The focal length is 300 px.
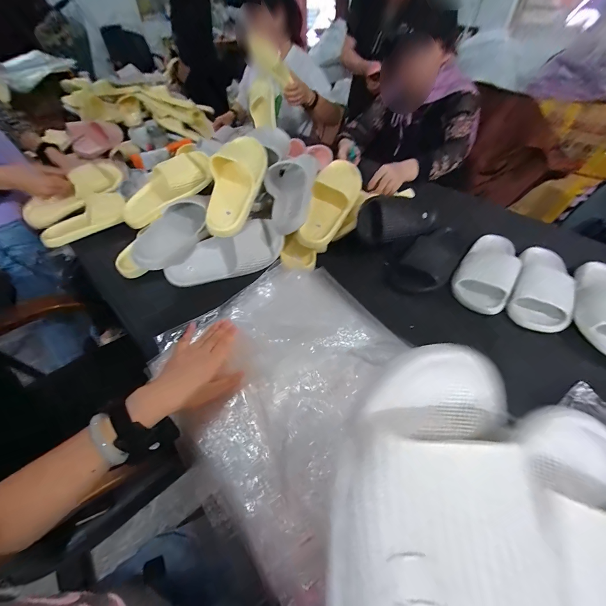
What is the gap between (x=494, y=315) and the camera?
0.609 metres

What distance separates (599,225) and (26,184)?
6.017 ft

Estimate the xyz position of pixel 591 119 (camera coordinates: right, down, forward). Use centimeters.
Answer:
(158.4, -101.0, 165.6)

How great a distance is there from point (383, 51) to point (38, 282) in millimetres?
1659

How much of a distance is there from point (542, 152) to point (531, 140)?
62 millimetres

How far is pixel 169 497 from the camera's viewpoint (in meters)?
1.013

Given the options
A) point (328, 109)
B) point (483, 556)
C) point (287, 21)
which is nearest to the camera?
point (483, 556)

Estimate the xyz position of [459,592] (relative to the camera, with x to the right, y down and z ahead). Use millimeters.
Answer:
(73, 136, 142)

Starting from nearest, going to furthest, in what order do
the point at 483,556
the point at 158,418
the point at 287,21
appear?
the point at 483,556
the point at 158,418
the point at 287,21

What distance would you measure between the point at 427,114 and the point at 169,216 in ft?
3.286

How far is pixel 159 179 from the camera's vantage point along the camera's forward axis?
737 mm

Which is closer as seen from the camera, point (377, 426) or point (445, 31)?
point (377, 426)

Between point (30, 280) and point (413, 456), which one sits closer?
point (413, 456)

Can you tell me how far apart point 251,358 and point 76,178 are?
2.725ft

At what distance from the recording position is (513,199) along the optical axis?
4.246 feet

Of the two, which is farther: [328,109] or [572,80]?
[572,80]

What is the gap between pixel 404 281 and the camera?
0.673 meters

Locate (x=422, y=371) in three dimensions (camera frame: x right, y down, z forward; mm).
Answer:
(76, 44, 193)

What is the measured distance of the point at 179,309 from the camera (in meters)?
0.703

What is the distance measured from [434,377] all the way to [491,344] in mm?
504

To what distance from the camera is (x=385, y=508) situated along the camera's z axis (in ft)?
0.524

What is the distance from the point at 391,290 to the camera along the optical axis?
2.257 ft

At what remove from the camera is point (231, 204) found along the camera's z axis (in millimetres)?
626
